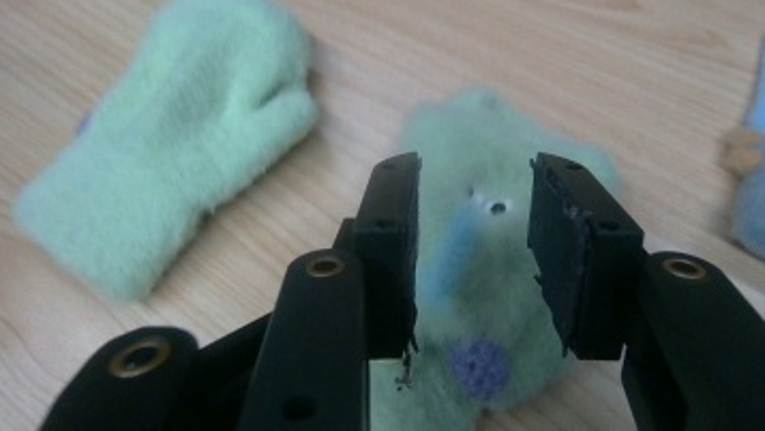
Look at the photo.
How long is the green mitten seen at 208,110, measured along its longest visible side? Answer in a sentence.
It's 10.8cm long.
